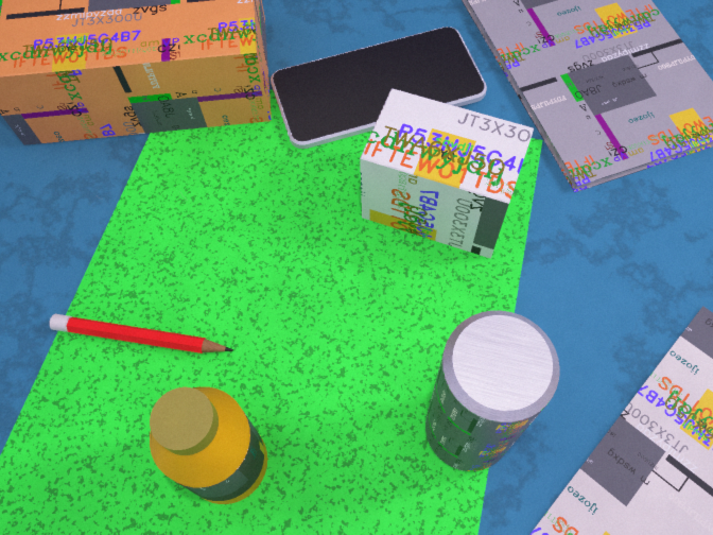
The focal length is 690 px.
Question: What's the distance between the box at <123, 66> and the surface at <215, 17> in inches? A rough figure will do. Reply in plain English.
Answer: The estimated distance from the surface at <215, 17> to the box at <123, 66> is 3 in.

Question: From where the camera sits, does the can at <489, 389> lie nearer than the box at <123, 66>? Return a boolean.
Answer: true

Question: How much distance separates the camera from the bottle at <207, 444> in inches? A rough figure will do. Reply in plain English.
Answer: The distance between the camera and the bottle at <207, 444> comes out to 13 in.

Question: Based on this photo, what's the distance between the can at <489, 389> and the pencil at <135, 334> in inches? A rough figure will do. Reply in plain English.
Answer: The real-world distance between the can at <489, 389> and the pencil at <135, 334> is approximately 10 in.

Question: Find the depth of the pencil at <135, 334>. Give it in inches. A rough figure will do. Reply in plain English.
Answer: The pencil at <135, 334> has a depth from the camera of 18 in.

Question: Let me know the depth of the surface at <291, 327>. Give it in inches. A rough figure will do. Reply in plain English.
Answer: The distance between the camera and the surface at <291, 327> comes out to 18 in.

